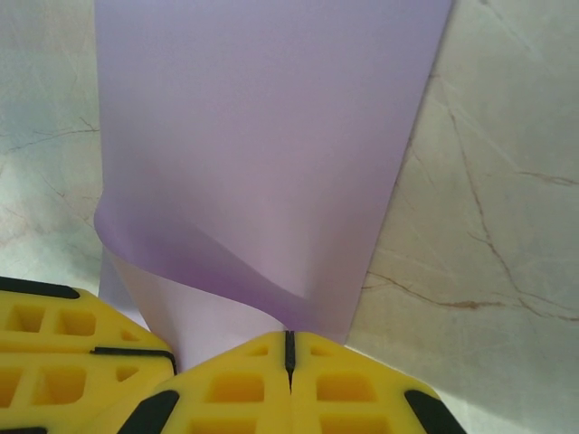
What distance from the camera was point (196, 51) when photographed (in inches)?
3.64

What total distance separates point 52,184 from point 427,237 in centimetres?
14.6

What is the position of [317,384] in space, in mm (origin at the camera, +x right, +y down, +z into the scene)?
(6, 33, 69)

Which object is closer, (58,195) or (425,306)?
(425,306)

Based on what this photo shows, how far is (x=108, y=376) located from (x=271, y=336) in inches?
1.69

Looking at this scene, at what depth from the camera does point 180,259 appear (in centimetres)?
11.9

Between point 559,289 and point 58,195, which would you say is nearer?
point 559,289

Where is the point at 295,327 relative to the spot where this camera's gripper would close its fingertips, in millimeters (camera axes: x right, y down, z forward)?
(2, -3, 12)

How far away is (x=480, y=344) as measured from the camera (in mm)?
80

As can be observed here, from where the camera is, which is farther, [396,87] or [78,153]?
[78,153]

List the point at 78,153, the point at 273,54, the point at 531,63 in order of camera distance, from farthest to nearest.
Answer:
1. the point at 78,153
2. the point at 273,54
3. the point at 531,63

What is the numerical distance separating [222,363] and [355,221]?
44 mm

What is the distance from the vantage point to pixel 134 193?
12.2 centimetres

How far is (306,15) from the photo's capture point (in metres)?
0.08

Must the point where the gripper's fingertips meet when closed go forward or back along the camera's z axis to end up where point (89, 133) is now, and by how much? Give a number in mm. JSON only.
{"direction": "forward", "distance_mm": 31}

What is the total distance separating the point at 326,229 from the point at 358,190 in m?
0.01

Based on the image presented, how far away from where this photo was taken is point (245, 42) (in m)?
0.09

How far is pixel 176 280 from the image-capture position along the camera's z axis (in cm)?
12.0

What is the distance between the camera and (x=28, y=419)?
7.2 centimetres

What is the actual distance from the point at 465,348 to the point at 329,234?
41 millimetres

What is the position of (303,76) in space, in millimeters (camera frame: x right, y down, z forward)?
(4, -32, 81)

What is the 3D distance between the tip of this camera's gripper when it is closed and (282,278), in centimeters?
2.0

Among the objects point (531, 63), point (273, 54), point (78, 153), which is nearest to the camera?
point (531, 63)

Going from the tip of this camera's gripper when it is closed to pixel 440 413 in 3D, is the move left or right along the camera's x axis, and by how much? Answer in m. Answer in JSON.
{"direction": "right", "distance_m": 0.023}

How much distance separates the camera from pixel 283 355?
7.6 cm

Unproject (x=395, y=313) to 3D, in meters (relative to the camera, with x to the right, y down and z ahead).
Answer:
(0.028, 0.024, 0.088)

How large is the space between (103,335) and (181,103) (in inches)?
2.73
